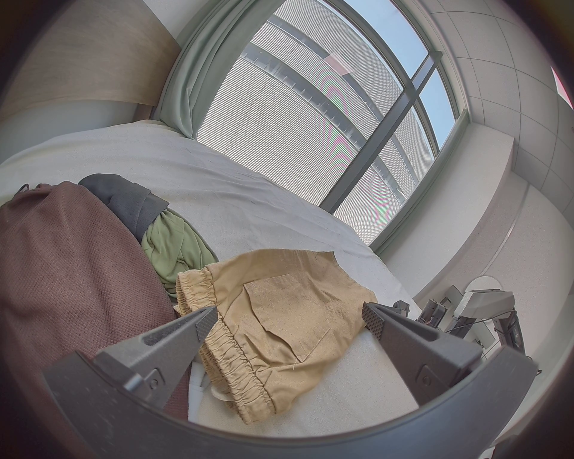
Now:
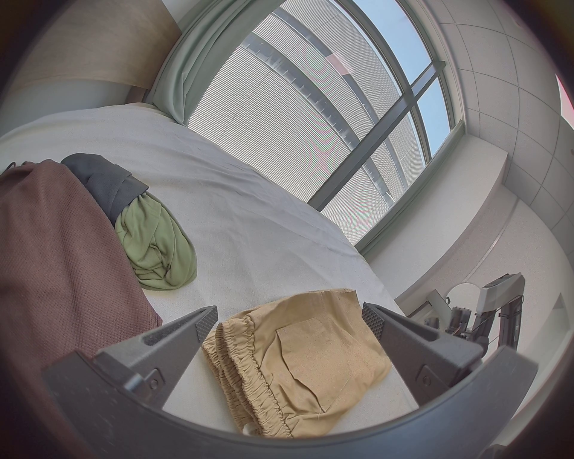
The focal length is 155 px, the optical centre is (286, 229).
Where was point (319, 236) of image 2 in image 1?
[334, 238]
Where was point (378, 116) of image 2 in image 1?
[382, 112]
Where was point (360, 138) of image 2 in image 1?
[366, 137]
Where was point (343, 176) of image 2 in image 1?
[353, 176]
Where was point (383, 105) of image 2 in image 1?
[385, 101]
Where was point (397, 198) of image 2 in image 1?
[408, 194]
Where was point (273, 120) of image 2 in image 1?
[279, 127]
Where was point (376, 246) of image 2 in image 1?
[392, 244]
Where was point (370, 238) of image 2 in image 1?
[385, 237]
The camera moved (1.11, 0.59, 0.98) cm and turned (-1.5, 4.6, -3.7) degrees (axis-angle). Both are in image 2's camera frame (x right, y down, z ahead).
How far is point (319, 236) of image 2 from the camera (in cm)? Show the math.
Same point in image 1: (334, 238)
Lens distortion: small
Without the rotation = (334, 238) rotated by (1.5, -4.6, 3.7) degrees = (320, 236)
Disparity in x = 320 − 319 = 1 px, too small to triangulate
Estimated depth ≈ 79.3 cm
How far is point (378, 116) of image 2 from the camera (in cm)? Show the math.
Same point in image 1: (382, 112)
Lens distortion: too large to triangulate
Estimated depth ≈ 118.0 cm
